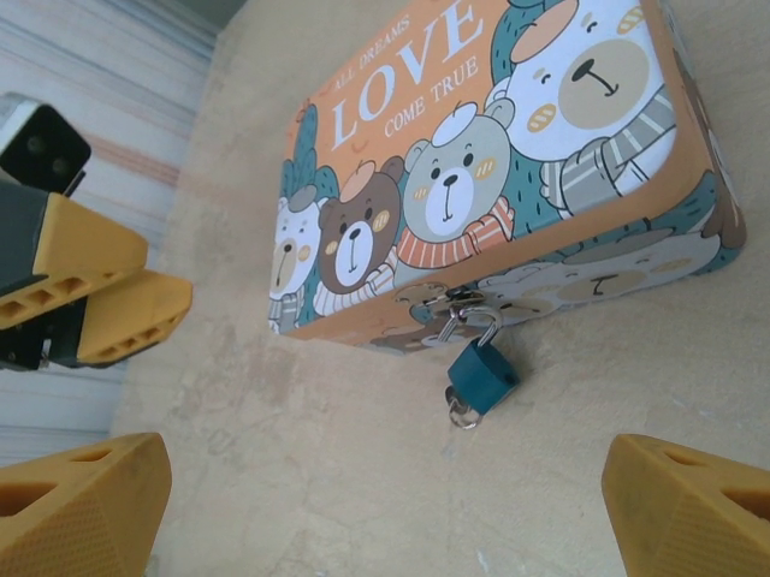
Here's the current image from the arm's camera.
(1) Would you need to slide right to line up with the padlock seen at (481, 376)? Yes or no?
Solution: Yes.
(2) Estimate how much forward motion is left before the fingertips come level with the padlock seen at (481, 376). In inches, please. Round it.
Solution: Looks like 3 inches.
